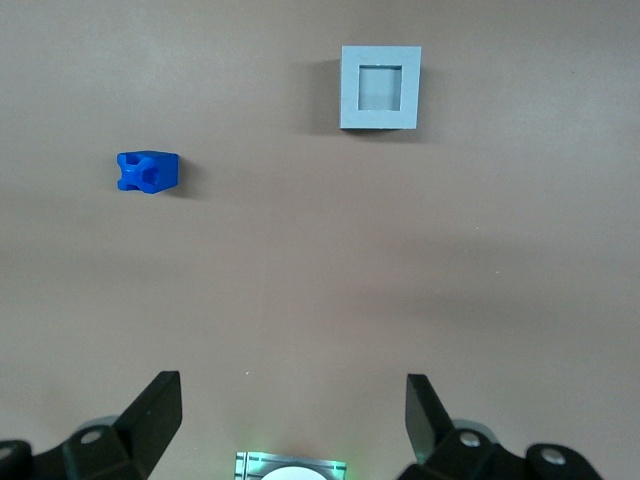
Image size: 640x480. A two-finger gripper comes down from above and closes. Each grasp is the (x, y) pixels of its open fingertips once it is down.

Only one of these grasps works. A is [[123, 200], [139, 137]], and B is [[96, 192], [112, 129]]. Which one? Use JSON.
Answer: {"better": "A", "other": "misses"}

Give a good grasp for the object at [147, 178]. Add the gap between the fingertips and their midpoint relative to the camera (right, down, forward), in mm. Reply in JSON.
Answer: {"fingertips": [[114, 150], [169, 193]], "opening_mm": 84, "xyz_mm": [-232, -87, 488]}

